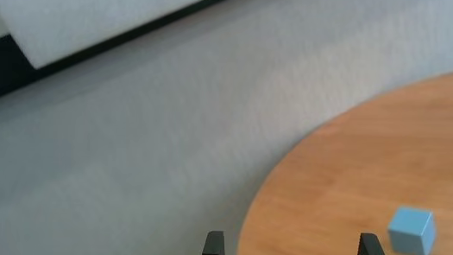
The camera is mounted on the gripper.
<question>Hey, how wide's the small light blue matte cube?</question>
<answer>4.4 centimetres.</answer>
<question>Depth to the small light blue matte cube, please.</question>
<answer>29.1 centimetres.</answer>
